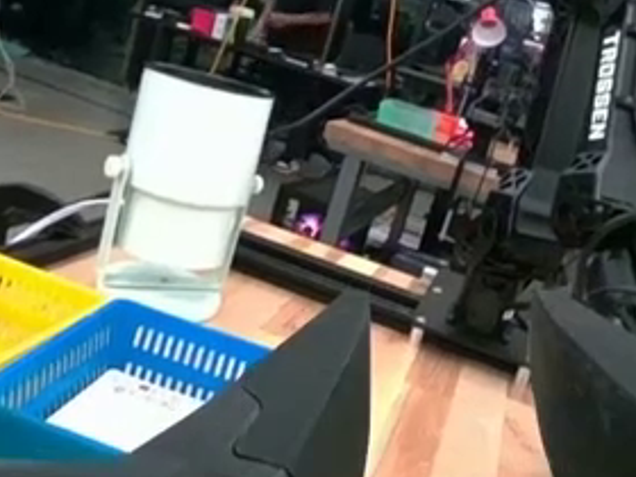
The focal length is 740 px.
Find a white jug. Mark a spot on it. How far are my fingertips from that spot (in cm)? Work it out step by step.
Where the fingertips would meet: pixel (459, 326), depth ≈ 11.0 cm
White jug: pixel (187, 191), depth ≈ 58.6 cm
Forward = object depth - fingertip depth = 58.6 - 11.0 = 47.6 cm
Right of the fingertips ≈ -17.2 cm
Down from the fingertips ≈ -2.4 cm
Distance = √(forward² + right² + down²) = √(47.6² + (-17.2)² + (-2.4)²) = 50.7 cm
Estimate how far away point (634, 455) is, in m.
0.073
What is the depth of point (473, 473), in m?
0.529
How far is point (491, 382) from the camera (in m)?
0.696
